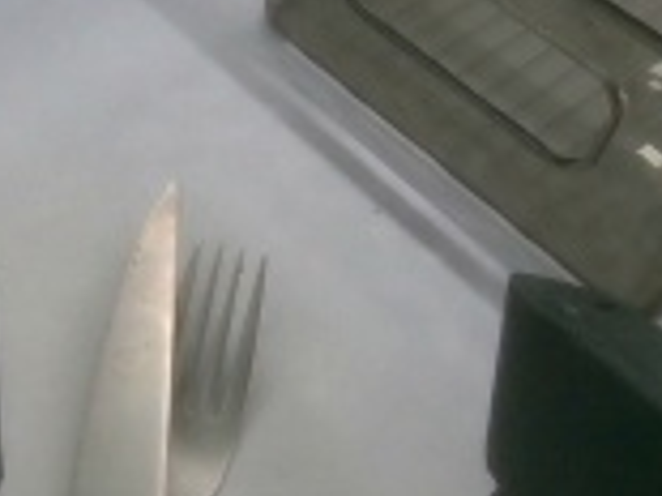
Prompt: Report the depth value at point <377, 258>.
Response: Around 257 mm.

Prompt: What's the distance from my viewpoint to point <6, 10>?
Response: Its depth is about 293 mm.

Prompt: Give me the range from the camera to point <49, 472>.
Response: It's about 209 mm away.

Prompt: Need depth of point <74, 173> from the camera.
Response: Roughly 259 mm.

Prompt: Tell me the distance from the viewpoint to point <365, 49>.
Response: About 272 mm.

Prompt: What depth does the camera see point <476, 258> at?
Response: Close to 262 mm.

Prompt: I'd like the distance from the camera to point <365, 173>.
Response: Point <365, 173> sits about 274 mm away.

